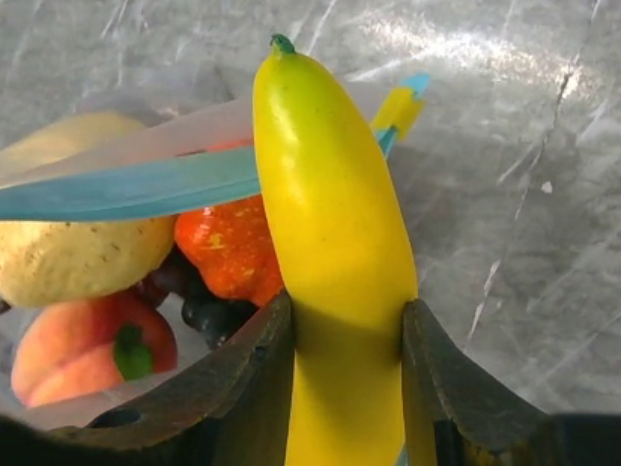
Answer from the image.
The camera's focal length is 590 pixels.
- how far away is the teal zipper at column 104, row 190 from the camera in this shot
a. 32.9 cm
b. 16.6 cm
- b. 16.6 cm
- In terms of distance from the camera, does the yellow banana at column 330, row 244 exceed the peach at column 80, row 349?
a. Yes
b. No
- b. No
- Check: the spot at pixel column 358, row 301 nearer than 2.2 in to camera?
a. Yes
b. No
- b. No
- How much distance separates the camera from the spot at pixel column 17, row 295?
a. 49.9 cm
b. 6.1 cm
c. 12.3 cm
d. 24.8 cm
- d. 24.8 cm
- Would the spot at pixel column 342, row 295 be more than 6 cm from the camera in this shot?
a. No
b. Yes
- b. Yes
